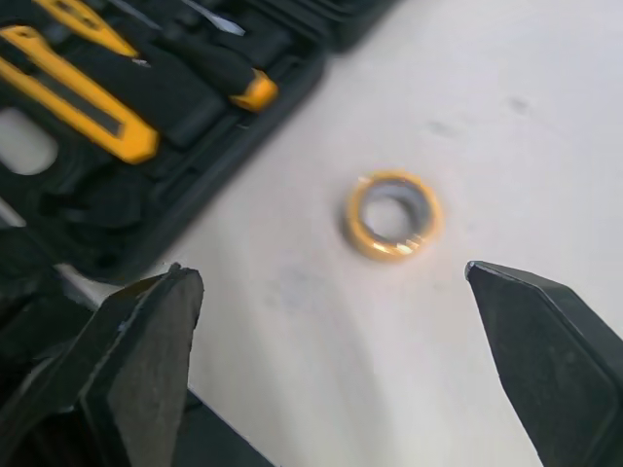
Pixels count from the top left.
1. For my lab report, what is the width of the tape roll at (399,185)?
Looks like 4 cm.
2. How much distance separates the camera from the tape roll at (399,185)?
19 cm or so.
